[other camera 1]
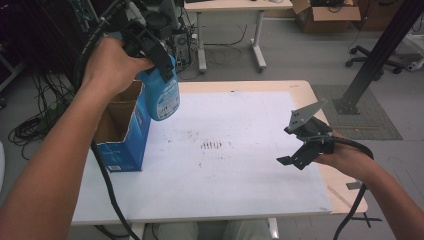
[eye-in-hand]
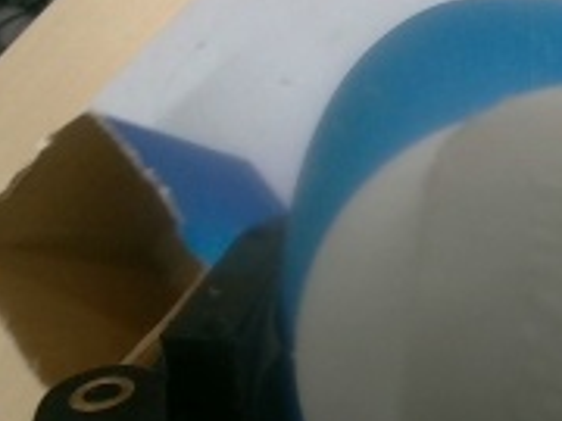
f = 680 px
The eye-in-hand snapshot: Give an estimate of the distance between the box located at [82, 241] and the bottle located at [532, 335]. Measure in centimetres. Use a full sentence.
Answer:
The vector from the box located at [82, 241] to the bottle located at [532, 335] has a length of 39.6 cm.
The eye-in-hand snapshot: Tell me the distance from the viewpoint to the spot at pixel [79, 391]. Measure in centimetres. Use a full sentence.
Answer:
The camera depth at the spot at pixel [79, 391] is 7.8 cm.
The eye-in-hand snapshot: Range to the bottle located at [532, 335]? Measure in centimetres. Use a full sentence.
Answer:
The camera is separated from the bottle located at [532, 335] by 5.9 cm.
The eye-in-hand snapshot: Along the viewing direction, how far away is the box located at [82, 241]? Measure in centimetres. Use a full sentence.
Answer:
The depth of the box located at [82, 241] is 43.1 cm.
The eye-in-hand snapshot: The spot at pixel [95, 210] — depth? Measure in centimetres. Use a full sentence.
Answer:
The distance between the camera and the spot at pixel [95, 210] comes out to 41.6 cm.
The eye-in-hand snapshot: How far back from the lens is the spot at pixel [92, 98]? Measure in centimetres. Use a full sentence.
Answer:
In camera coordinates, the spot at pixel [92, 98] has a depth of 55.7 cm.
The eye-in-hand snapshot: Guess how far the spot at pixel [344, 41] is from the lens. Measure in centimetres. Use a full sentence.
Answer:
In camera coordinates, the spot at pixel [344, 41] has a depth of 46.1 cm.
